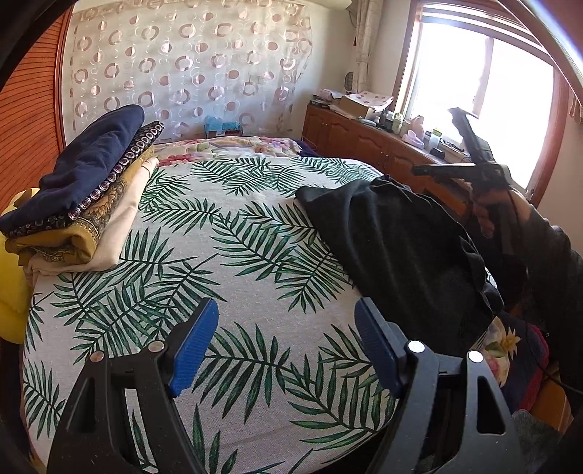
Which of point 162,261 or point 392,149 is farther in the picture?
point 392,149

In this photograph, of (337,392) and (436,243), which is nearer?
(337,392)

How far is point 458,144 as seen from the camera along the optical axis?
122.2cm

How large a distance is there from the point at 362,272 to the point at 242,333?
0.133 metres

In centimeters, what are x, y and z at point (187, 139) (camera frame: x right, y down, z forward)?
(-87.5, -94.3, 170.7)

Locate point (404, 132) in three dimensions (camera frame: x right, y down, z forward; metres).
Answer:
(0.930, -0.887, 1.428)

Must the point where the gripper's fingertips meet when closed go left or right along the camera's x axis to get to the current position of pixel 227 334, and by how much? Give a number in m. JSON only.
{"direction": "left", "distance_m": 0.046}

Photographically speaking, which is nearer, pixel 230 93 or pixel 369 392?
pixel 369 392

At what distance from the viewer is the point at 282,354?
0.157 m

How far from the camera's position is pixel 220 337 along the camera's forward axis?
0.159m

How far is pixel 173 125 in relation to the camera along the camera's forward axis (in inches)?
61.55

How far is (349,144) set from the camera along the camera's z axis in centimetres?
166.0

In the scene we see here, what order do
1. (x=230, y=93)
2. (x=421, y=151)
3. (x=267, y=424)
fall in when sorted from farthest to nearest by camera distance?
(x=230, y=93)
(x=421, y=151)
(x=267, y=424)

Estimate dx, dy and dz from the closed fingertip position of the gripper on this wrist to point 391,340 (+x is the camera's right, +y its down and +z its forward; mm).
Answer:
(41, 2, -56)

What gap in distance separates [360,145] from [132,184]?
1693 millimetres

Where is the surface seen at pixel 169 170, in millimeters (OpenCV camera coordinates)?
(-204, -131, 344)

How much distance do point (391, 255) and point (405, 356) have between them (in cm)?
18.1

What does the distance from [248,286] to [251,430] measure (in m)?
0.125

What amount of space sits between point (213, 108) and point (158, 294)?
1984 millimetres

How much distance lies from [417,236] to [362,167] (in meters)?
0.311

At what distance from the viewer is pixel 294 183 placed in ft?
1.195

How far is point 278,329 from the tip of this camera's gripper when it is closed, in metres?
0.055

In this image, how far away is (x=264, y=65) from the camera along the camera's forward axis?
1.514 meters

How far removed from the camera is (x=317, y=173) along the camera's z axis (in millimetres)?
419

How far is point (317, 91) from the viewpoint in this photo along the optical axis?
6.130 feet

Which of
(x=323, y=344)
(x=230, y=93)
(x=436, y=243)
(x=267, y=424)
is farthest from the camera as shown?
(x=230, y=93)

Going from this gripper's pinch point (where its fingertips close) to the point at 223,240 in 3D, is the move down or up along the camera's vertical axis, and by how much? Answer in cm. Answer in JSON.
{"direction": "up", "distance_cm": 4.0}
